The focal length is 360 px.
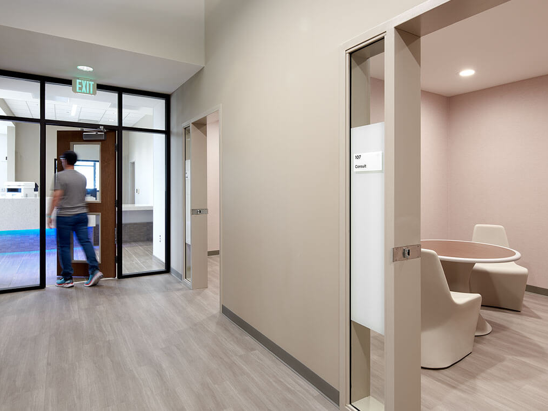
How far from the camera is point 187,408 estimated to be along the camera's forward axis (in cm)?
199

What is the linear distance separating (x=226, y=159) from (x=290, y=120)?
1.16 m

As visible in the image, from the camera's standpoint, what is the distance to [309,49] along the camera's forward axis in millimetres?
2244

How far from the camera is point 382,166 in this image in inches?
68.2

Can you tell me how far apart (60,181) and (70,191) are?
170mm

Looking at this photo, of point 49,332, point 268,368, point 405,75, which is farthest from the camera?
point 49,332

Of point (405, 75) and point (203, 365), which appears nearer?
point (405, 75)

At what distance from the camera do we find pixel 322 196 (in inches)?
83.9

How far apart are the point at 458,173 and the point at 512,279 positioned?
79.8 inches

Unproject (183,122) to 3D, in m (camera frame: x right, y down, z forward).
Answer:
(-1.18, -1.08, 4.61)

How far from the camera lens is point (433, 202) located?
5285 mm

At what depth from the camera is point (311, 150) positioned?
7.30 feet

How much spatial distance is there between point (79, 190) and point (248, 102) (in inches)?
107

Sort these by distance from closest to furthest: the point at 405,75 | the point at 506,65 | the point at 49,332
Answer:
the point at 405,75
the point at 49,332
the point at 506,65

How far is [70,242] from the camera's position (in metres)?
4.57

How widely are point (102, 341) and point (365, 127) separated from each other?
2.59 meters

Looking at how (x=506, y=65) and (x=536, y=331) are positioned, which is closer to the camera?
(x=536, y=331)

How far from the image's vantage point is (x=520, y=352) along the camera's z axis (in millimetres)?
2758

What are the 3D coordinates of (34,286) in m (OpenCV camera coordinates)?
(-2.92, 0.99, 4.29)

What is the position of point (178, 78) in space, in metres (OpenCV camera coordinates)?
(-1.18, -1.57, 4.40)

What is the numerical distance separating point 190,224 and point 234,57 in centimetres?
208

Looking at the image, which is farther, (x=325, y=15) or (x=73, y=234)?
(x=73, y=234)

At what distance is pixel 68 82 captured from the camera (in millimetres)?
4373
